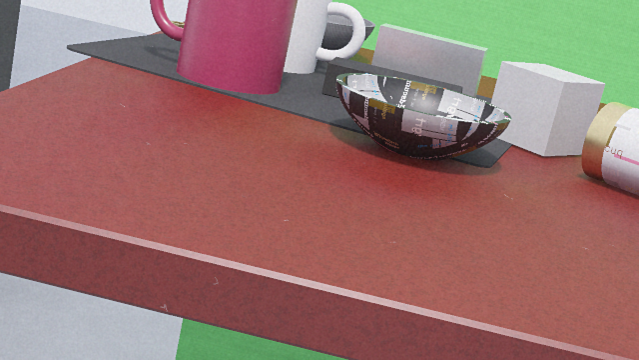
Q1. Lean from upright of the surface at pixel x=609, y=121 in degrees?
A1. 39

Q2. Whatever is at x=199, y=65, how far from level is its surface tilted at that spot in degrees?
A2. 90

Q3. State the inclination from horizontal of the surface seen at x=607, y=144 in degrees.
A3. 84

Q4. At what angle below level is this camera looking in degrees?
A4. 15

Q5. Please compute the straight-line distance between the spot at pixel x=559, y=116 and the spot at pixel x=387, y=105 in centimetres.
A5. 17.3

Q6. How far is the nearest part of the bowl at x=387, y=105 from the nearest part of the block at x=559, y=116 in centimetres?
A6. 5.8

